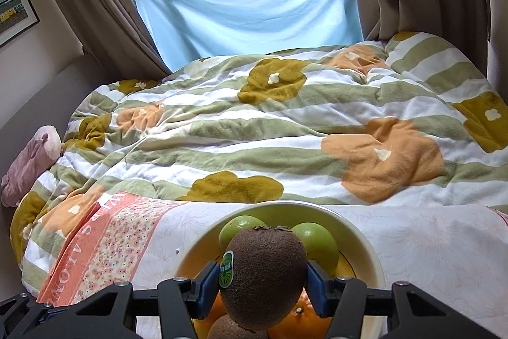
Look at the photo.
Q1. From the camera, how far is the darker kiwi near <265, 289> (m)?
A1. About 0.118 m.

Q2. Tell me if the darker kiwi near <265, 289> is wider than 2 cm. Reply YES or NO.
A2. YES.

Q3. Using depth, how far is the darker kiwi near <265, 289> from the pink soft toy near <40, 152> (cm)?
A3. About 120.0 cm.

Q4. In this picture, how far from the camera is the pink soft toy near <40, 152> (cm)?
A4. About 84.0 cm.

